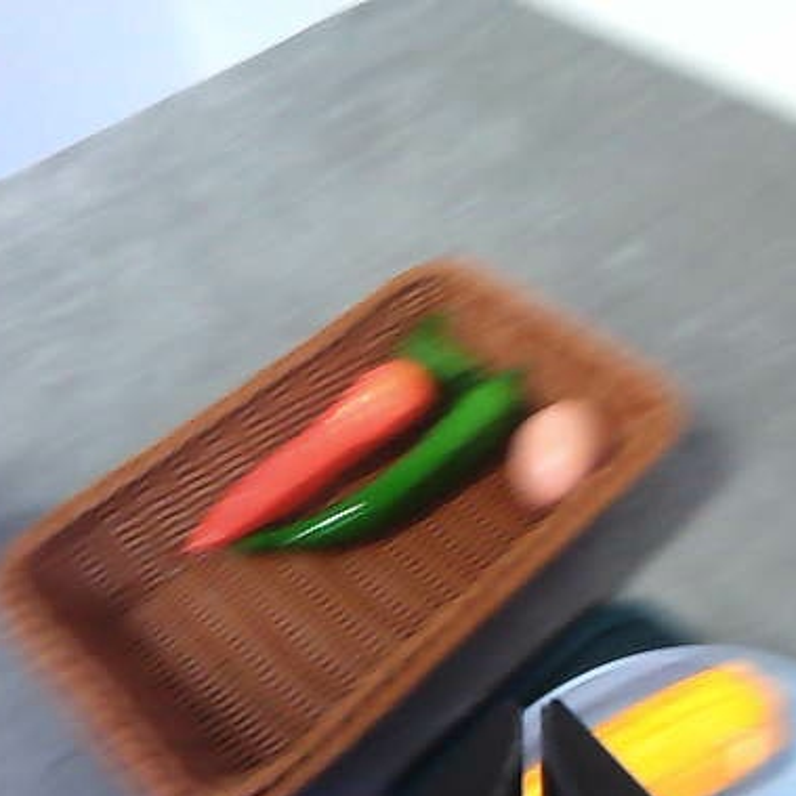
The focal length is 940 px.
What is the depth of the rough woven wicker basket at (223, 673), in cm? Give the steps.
True span ≈ 29.4 cm
Edge pixels: (83, 721), (589, 332)
Span in the image = √((589 - 83)² + (721 - 332)²) = 638 px
Distance from the camera = focal length · true span / span in the image = 940 · 29.4 / 638 = 43.3 cm
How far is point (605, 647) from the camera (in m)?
0.444
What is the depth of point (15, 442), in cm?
56.4
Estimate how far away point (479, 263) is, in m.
0.633
